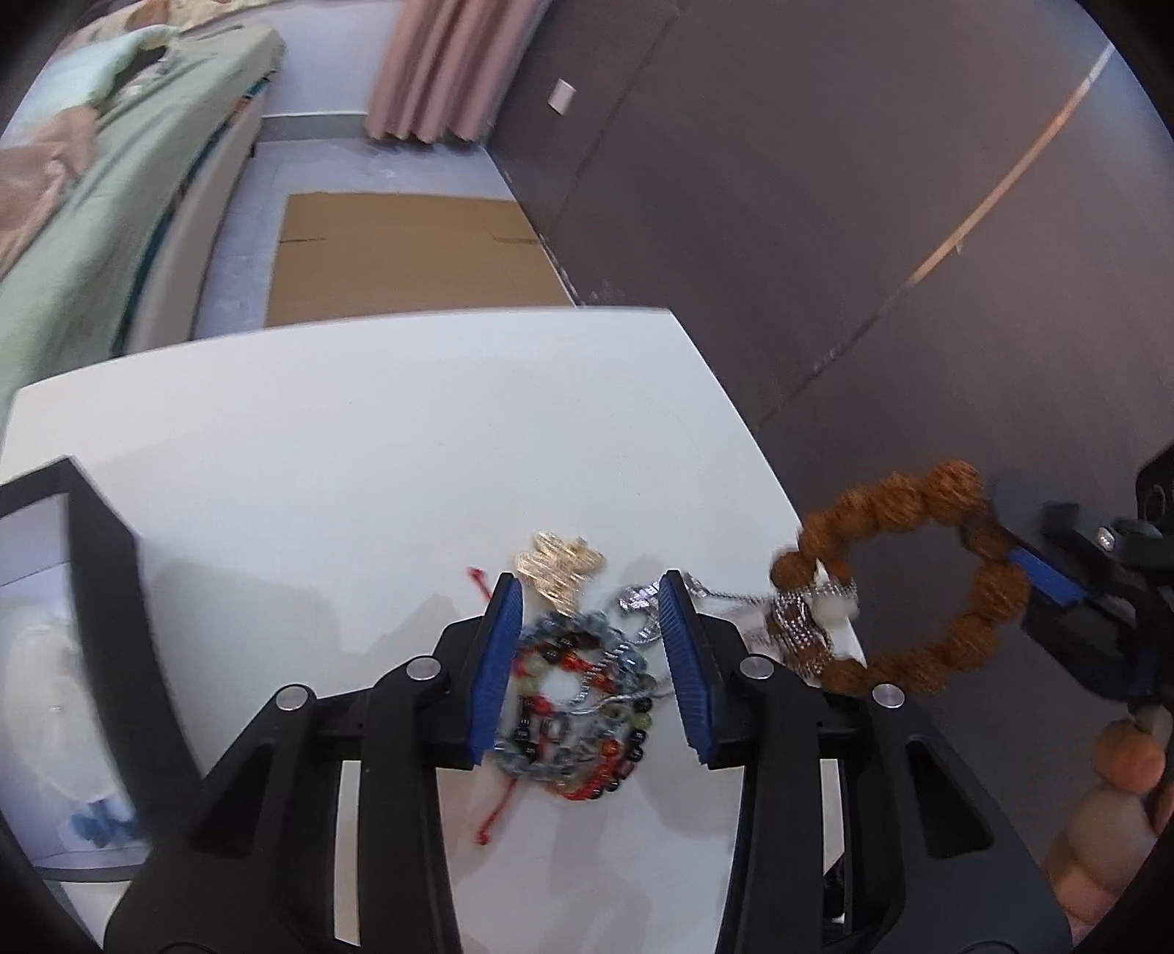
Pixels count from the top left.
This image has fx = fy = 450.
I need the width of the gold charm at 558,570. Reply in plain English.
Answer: The physical width of the gold charm at 558,570 comes out to 0.027m.
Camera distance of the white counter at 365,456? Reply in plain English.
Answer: Measured from the camera, the white counter at 365,456 is 0.174m away.
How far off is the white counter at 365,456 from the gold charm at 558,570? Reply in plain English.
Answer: The white counter at 365,456 lies at a distance from the gold charm at 558,570 of about 0.095m.
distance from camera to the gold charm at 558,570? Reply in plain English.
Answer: The distance between the camera and the gold charm at 558,570 comes out to 0.186m.
